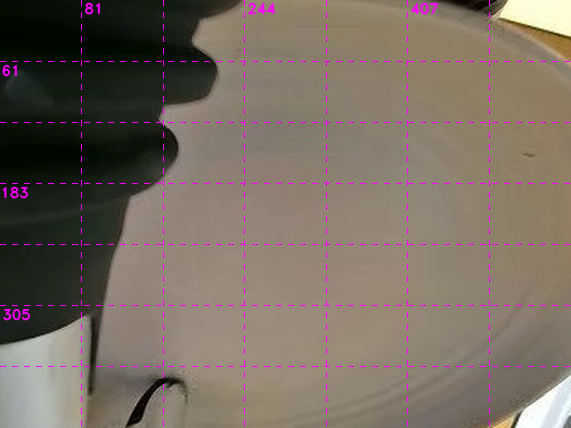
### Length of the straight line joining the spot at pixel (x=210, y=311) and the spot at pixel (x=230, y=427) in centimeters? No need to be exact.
7 centimetres

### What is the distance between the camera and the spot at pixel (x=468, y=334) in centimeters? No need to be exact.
18 centimetres

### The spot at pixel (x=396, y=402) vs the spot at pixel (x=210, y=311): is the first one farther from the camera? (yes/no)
yes

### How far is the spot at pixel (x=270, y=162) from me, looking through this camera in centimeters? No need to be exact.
14 centimetres

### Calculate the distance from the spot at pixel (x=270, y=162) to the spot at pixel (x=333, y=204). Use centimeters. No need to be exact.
3 centimetres

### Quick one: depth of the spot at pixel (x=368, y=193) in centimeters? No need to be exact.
16 centimetres

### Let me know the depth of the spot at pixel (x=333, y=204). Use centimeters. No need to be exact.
16 centimetres

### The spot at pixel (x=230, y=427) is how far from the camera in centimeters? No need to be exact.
21 centimetres

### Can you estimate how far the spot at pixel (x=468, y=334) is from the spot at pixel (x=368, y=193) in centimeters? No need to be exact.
7 centimetres

